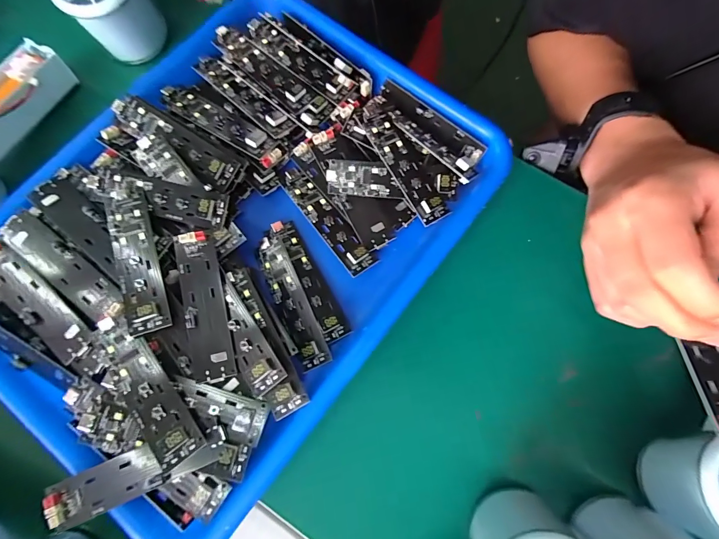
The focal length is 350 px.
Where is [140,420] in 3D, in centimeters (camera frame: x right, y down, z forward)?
(-11.7, 8.0, 18.7)

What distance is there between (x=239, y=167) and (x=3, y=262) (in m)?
0.152

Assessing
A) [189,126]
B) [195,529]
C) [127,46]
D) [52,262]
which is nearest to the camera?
[195,529]

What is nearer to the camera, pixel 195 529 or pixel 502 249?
pixel 195 529

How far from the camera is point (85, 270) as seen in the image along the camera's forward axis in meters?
0.212

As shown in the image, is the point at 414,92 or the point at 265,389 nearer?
the point at 265,389

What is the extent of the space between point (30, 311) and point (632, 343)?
38.6cm

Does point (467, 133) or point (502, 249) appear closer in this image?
point (467, 133)

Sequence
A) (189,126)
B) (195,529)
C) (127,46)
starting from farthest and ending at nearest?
1. (127,46)
2. (189,126)
3. (195,529)

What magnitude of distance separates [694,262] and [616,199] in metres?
0.049

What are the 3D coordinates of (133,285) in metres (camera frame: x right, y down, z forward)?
(-0.135, 0.010, 0.209)

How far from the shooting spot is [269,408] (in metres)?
0.205

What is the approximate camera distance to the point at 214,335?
210 millimetres

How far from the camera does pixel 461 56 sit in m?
0.537

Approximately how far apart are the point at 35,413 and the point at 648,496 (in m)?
0.359

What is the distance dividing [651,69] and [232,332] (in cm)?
36.0

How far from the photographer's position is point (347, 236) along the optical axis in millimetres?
245

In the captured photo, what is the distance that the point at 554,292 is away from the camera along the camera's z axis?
267mm

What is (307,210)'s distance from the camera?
9.78 inches

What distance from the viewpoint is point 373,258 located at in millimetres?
244

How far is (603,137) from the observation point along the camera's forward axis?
0.838ft

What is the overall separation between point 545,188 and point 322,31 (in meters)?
0.208

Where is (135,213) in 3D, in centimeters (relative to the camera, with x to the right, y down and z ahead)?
(-14.0, -3.5, 22.0)
